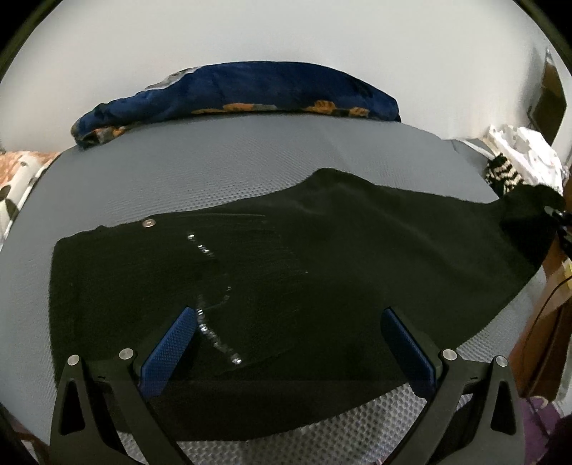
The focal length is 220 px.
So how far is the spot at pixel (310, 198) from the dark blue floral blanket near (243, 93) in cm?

31.0 centimetres.

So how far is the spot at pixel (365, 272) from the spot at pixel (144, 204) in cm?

25.3 centimetres.

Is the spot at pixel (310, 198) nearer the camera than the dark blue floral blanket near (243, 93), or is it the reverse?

The spot at pixel (310, 198).

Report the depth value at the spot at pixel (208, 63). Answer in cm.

36.5 centimetres.

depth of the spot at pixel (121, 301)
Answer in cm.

11.8 centimetres.

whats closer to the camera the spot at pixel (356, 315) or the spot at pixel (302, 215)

The spot at pixel (356, 315).

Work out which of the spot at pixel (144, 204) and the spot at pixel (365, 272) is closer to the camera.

The spot at pixel (365, 272).

